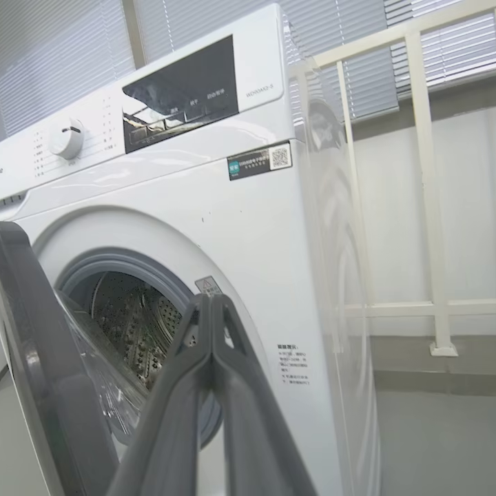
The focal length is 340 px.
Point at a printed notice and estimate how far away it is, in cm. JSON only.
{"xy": [291, 357], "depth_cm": 33.7}
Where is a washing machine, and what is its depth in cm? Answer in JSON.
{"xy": [162, 197], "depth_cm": 38.1}
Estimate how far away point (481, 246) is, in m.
0.923
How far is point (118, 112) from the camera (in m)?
0.402
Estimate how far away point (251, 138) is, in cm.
32.3
